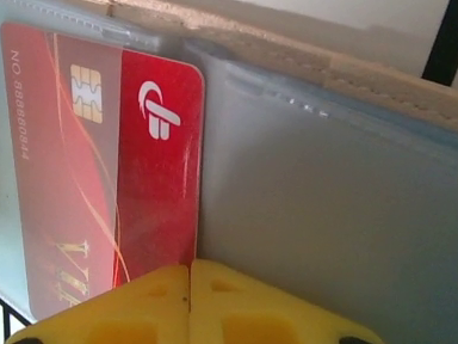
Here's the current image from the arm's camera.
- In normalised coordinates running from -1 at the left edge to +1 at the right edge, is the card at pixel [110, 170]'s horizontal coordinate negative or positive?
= negative
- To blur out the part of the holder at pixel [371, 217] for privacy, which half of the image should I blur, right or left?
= right
